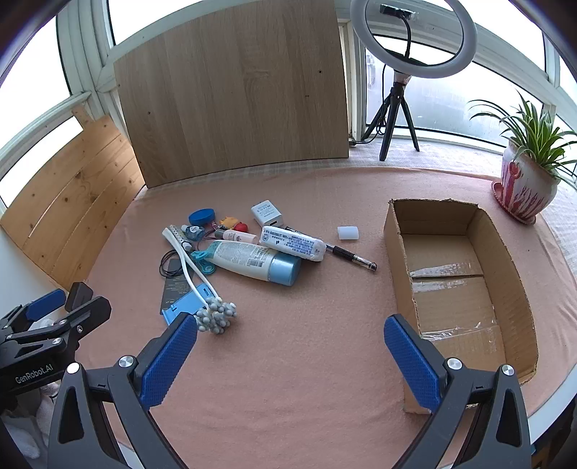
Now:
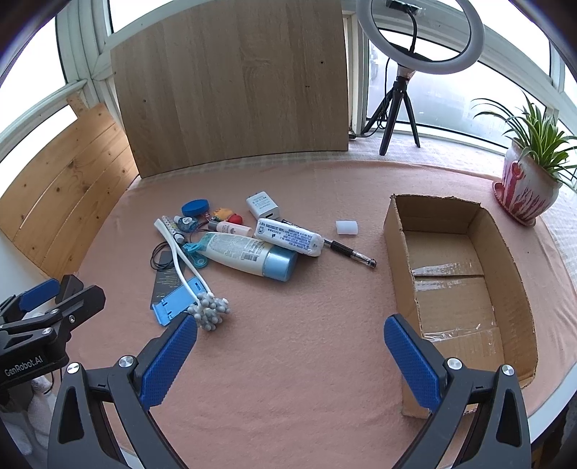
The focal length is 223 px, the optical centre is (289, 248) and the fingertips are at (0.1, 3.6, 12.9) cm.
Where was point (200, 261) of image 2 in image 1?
[207, 268]
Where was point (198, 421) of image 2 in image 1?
[206, 420]
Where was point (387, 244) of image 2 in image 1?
[387, 248]
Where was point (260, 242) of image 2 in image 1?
[265, 248]
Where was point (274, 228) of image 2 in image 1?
[278, 235]
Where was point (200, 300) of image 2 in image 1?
[208, 304]
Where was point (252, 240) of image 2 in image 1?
[257, 247]
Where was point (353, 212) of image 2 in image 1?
[354, 217]
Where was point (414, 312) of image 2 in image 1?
[413, 312]
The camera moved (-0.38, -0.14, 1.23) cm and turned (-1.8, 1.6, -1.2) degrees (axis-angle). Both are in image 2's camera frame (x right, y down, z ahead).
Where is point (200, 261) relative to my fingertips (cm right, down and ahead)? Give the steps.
Match in image 1: (207, 268)
Lens distortion: small
Corrected for the turn = (207, 268) rotated by (1.8, -1.6, 1.2) degrees = (200, 259)
Disparity in y = 259 - 261 = -2 px, too small to triangulate
Depth by eye ≈ 29.3 cm
Right of the camera ≈ -12.5 cm
Down from the camera ≈ 1.8 cm
Offset = (right, down, depth) - fingertips = (-12.5, 1.8, 29.3) - (0.1, 3.6, 12.9) = (-12.6, -1.8, 16.4) cm
Between the fingers? no
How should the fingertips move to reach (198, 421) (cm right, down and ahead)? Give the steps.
Match in image 1: (206, 420)
Lens distortion: too large to triangulate
Depth by eye ≈ 16.9 cm
Right of the camera ≈ -9.7 cm
Down from the camera ≈ 18.3 cm
Offset = (right, down, depth) - fingertips = (-9.7, 18.3, 16.9) - (0.1, 3.6, 12.9) = (-9.8, 14.7, 4.0) cm
Between the fingers? no
